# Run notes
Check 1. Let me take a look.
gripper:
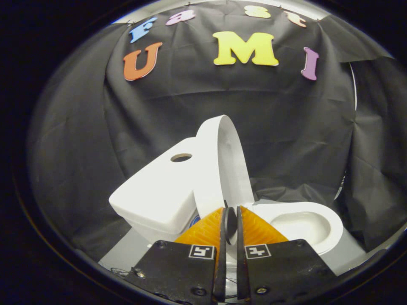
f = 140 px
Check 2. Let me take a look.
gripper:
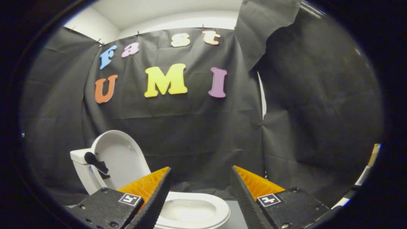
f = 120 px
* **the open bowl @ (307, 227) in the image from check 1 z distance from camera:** 15.0 inches
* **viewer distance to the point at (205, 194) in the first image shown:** 5.6 inches
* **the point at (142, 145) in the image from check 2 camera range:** 41.3 inches
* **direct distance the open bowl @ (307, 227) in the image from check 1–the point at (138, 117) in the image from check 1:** 50.3 inches
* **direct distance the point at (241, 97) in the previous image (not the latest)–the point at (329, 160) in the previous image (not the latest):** 36.2 inches
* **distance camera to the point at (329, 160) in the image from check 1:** 29.5 inches
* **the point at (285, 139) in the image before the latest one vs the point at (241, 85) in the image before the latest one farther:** The point at (285, 139) in the image before the latest one
